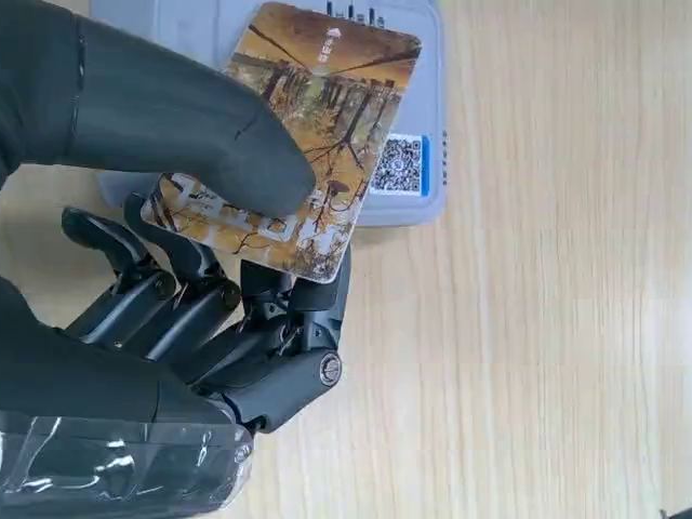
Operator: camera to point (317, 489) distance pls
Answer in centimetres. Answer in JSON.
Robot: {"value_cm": 19.6}
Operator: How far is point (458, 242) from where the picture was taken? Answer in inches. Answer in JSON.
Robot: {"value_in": 8.7}
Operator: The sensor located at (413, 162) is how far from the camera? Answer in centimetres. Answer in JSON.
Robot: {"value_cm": 18.2}
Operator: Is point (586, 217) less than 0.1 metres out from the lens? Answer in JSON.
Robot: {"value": false}
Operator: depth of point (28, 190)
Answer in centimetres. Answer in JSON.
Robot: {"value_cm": 15.2}
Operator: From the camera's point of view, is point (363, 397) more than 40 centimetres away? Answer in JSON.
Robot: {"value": false}
